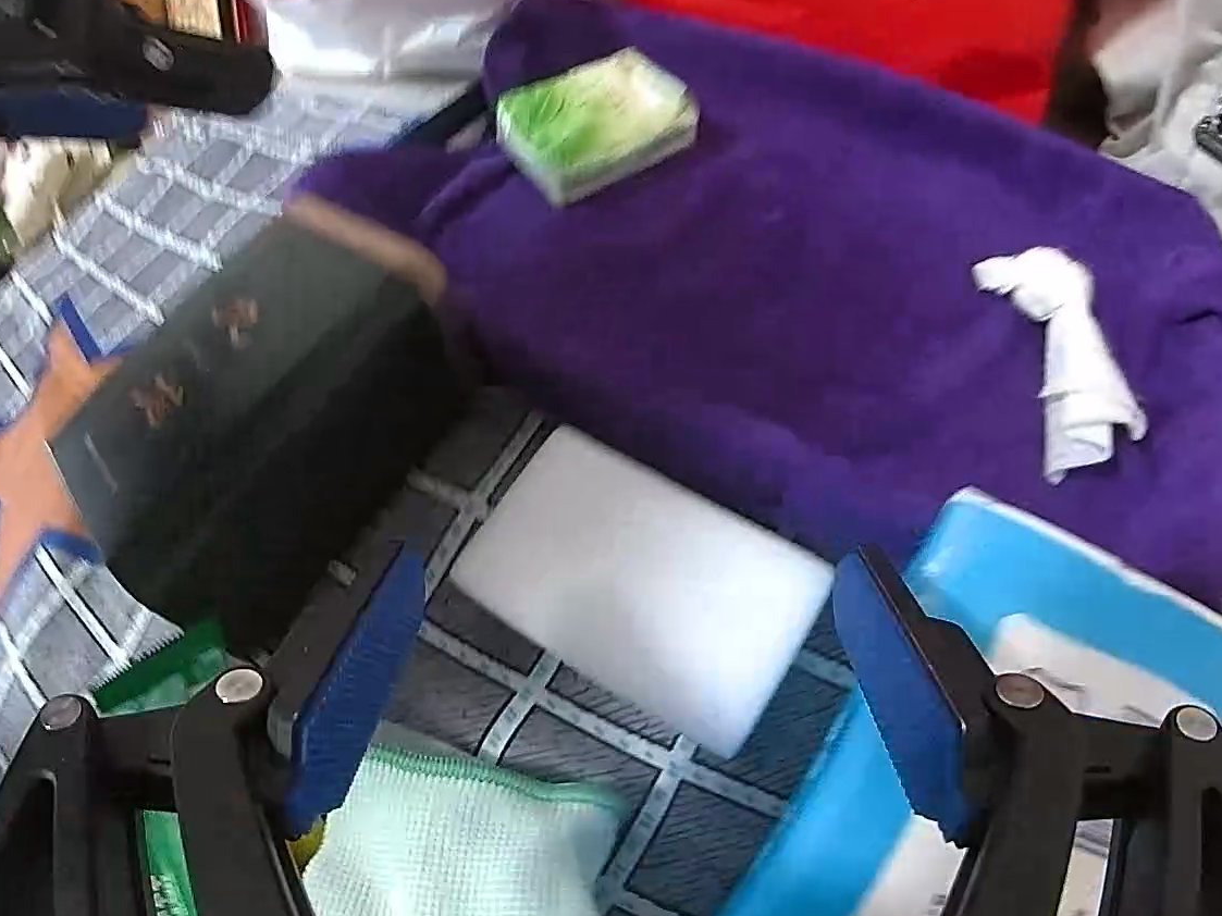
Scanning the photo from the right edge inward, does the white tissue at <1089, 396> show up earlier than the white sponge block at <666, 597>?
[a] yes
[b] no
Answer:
a
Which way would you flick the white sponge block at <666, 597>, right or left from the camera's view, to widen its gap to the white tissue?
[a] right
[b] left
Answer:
b
